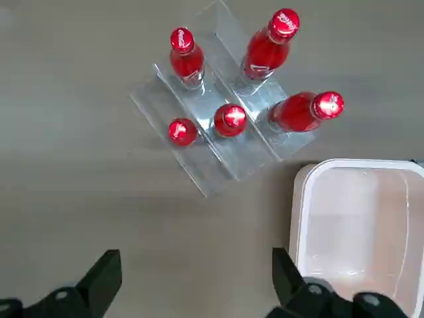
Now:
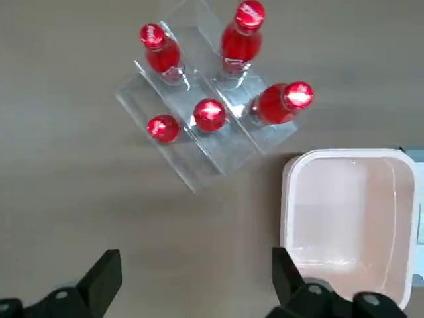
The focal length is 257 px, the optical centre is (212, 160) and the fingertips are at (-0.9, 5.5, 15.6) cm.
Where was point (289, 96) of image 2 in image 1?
[320, 106]
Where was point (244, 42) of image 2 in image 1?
[273, 49]
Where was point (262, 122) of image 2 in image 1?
[282, 130]
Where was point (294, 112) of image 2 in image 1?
[319, 121]
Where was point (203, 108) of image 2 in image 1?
[227, 113]
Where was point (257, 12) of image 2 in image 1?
[292, 21]
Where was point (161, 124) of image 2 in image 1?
[182, 127]
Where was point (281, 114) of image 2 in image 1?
[307, 122]
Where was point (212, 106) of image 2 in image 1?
[238, 111]
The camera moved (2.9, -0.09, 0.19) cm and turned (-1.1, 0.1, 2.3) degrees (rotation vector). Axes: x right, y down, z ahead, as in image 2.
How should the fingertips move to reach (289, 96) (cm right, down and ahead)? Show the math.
Match in image 1: (320, 106)
Lens distortion: small
With the camera's turn undone = (320, 106) rotated by (1.1, -0.1, -2.3) degrees = (318, 97)
Disparity in x = 318 - 289 = 29 px
Pixels from centre = 318 - 212 = 106 px
Depth = (focal length · move right - pixels from centre · move ahead) / disparity = (257 · 2.9 - 106 · 0.19) / 29 = (745.3 - 20.14) / 29 = 725.16 / 29 = 25.0 cm
Right of the camera = (x - centre x) · depth / focal length = (289 - 212) · 25.0 / 257 = 7.5 cm
Down from the camera = (y - centre y) · depth / focal length = (96 - 160) · 25.0 / 257 = -6.2 cm
Offset = (right, down, depth) - fingertips = (7.5, -6.2, 25.0) - (-0.9, 5.5, 15.6) = (8.4, -11.7, 9.4) cm
Between the fingers? no
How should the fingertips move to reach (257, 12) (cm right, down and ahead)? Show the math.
Match in image 1: (292, 21)
Lens distortion: small
With the camera's turn undone = (292, 21) rotated by (1.1, -0.1, -2.3) degrees = (287, 11)
Disparity in x = 287 - 257 = 30 px
Pixels from centre = 287 - 212 = 75 px
Depth = (focal length · move right - pixels from centre · move ahead) / disparity = (257 · 2.9 - 75 · 0.19) / 30 = (745.3 - 14.25) / 30 = 731.05 / 30 = 24.4 cm
Right of the camera ≈ 4.3 cm
Down from the camera ≈ -14.2 cm
Offset = (right, down, depth) - fingertips = (4.3, -14.2, 24.4) - (-0.9, 5.5, 15.6) = (5.2, -19.7, 8.8) cm
Between the fingers? no
